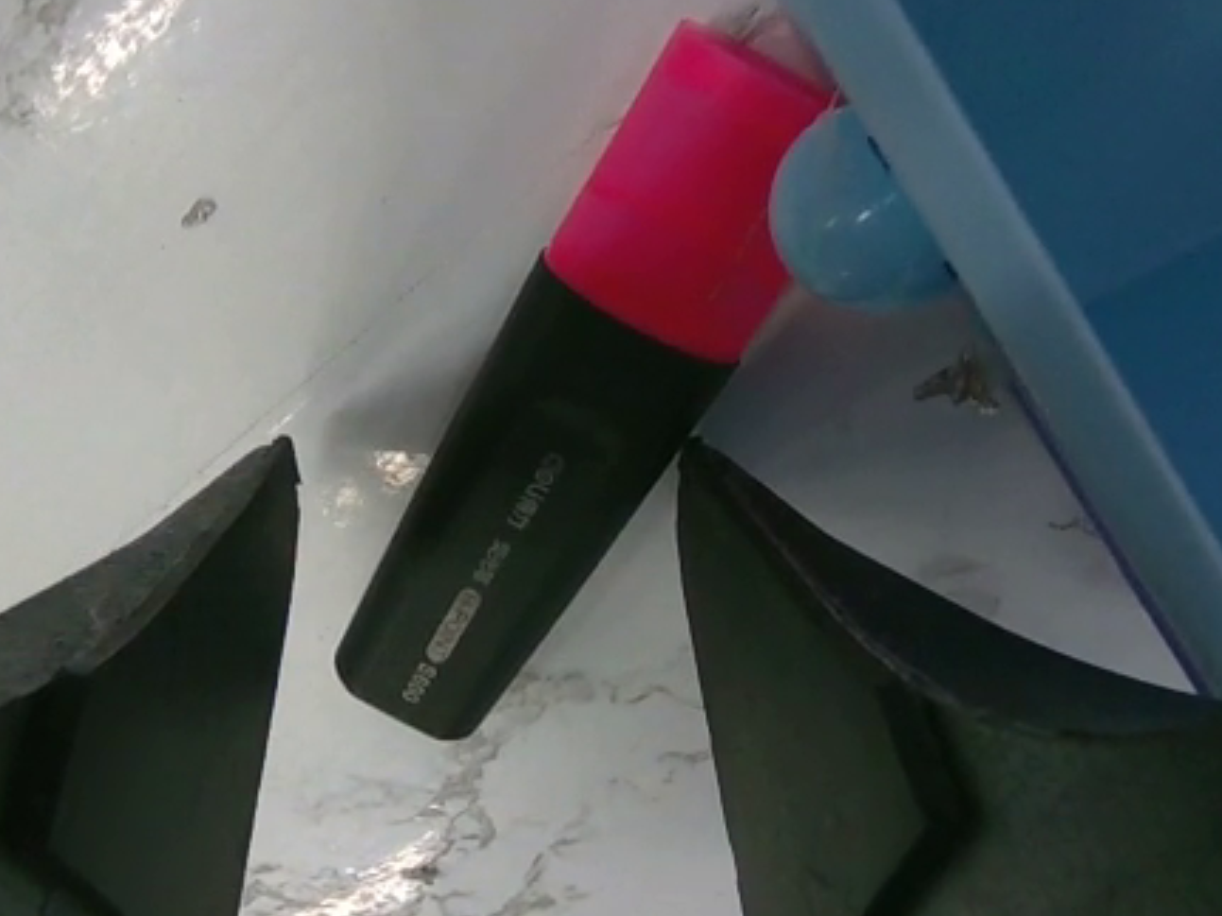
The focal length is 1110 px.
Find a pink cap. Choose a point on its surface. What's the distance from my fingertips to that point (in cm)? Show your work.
Where the fingertips would meet: pixel (485, 475), depth ≈ 14.9 cm
Pink cap: pixel (664, 245), depth ≈ 12.8 cm
Ahead = object depth - fingertip depth = 12.8 - 14.9 = -2.1 cm
Right of the fingertips ≈ 2.1 cm
Down from the fingertips ≈ -2.9 cm
Straight-line distance = √(ahead² + right² + down²) = √((-2.1)² + 2.1² + (-2.9)²) = 4.2 cm
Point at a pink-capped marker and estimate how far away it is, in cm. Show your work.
Pixel: (633, 319)
Opposite edges: (497, 335), (679, 444)
Apparent span = √((679 - 497)² + (444 - 335)²) = 212 px
Real span ≈ 2.6 cm
Distance from the camera = focal length × real span / apparent span = 1110 × 2.6 / 212 = 13.6 cm
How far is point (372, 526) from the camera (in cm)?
16.4
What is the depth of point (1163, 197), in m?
0.127
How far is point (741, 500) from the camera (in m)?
0.119
